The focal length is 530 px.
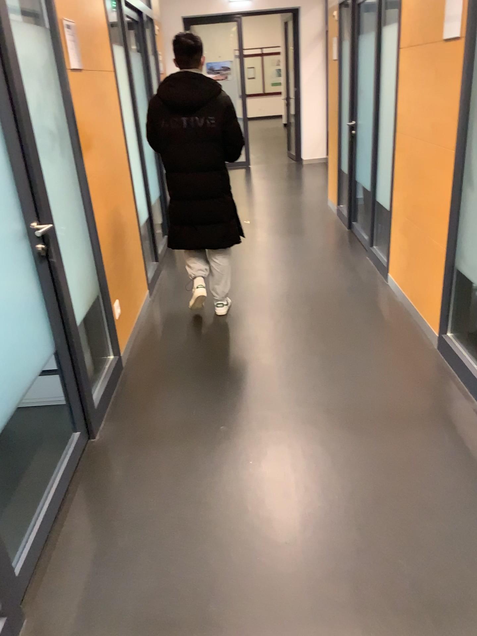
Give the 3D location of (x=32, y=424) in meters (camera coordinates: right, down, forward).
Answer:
(-1.00, 0.56, 2.58)

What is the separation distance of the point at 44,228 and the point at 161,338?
5.04ft

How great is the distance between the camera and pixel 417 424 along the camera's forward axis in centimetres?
237

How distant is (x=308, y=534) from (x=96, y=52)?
2.47m

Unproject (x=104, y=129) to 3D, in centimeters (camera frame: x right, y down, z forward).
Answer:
(-72, -99, 287)

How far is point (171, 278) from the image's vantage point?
443 cm

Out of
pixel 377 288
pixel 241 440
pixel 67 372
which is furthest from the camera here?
pixel 377 288

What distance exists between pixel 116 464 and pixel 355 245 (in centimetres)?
330

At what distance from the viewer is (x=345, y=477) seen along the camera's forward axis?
6.88 feet

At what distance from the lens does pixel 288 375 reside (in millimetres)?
2861

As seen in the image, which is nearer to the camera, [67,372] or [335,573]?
[335,573]

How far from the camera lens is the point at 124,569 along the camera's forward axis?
1.77 m

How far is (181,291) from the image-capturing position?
4.13m

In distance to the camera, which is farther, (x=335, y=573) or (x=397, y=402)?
(x=397, y=402)

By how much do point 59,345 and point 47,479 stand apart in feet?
1.79

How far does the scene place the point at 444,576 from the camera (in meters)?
1.66

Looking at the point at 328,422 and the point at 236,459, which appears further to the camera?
the point at 328,422

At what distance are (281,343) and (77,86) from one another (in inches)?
70.0

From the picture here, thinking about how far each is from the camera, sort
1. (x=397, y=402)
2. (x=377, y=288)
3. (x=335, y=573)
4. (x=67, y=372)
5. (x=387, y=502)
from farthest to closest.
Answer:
(x=377, y=288)
(x=397, y=402)
(x=67, y=372)
(x=387, y=502)
(x=335, y=573)

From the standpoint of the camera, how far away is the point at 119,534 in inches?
75.5

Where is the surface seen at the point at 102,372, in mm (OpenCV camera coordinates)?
(-730, 332, 2842)

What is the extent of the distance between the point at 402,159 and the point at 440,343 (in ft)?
4.37

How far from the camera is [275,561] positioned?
1.76 metres
